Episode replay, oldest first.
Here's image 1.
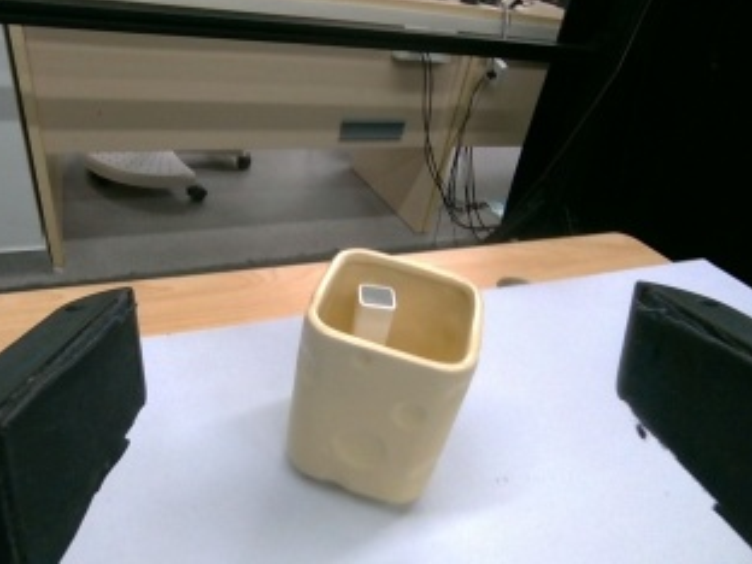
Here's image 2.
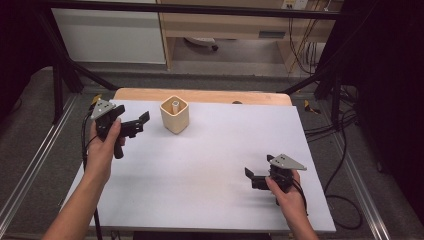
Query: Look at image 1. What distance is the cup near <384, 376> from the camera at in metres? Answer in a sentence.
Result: The range from the camera to the cup near <384, 376> is 0.233 m.
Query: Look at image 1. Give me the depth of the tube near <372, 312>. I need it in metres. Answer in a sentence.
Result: The tube near <372, 312> lies at roughly 0.283 m from the camera.
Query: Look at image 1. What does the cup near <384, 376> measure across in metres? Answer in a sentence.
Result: The breadth of the cup near <384, 376> is about 0.079 m.
